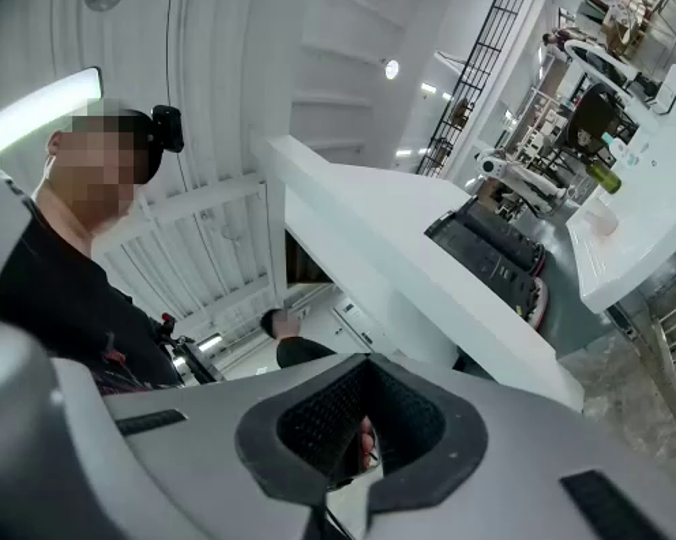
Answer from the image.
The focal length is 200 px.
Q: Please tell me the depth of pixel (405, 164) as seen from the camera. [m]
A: 5.802 meters
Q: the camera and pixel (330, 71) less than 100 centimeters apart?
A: no
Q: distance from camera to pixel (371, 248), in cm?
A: 104.1 centimeters
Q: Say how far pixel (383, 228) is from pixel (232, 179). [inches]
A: 60.5 inches
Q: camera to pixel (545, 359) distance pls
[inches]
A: 25.2 inches
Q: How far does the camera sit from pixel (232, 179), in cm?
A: 171.3 centimeters
